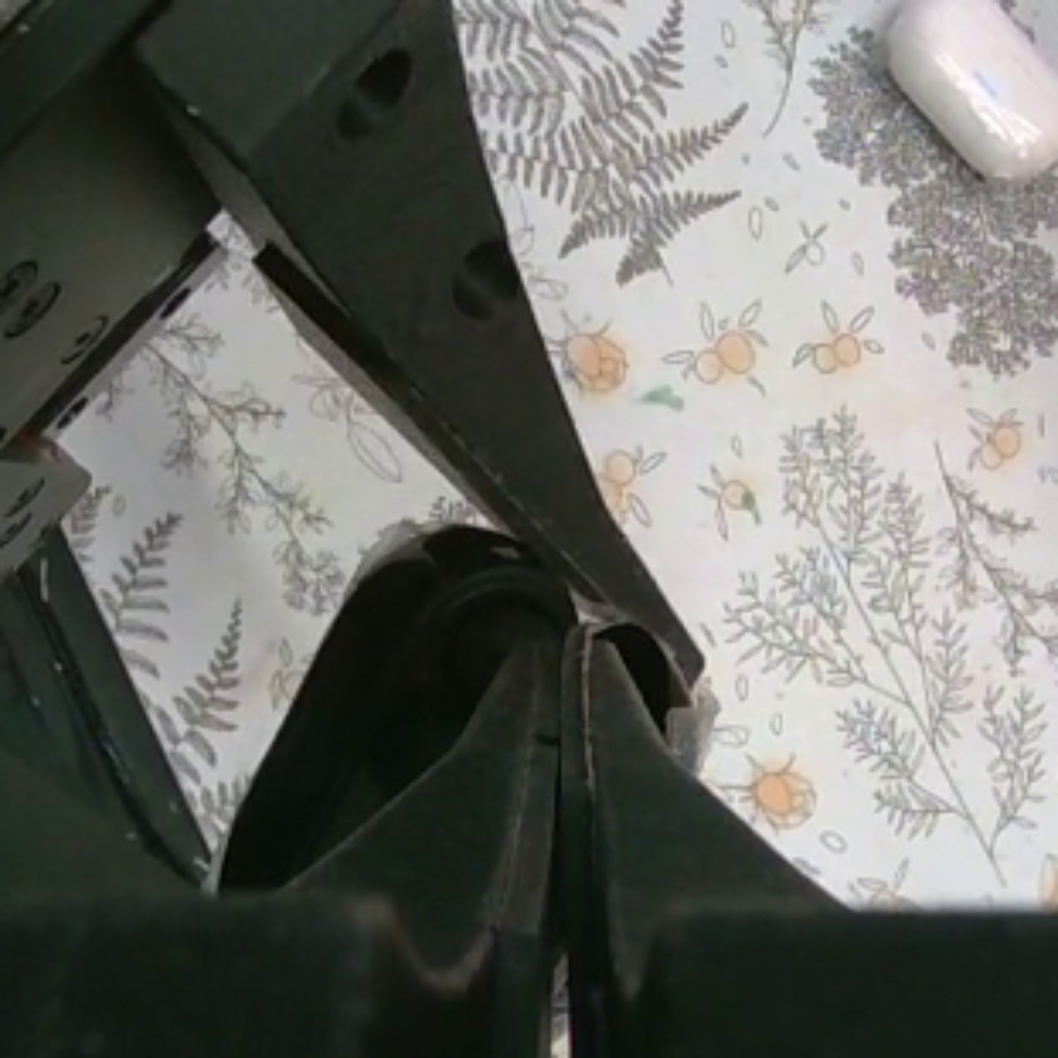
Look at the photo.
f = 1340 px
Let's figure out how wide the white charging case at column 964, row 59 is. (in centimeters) 4 cm
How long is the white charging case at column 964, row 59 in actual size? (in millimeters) 65 mm
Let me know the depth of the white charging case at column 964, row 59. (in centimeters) 41 cm
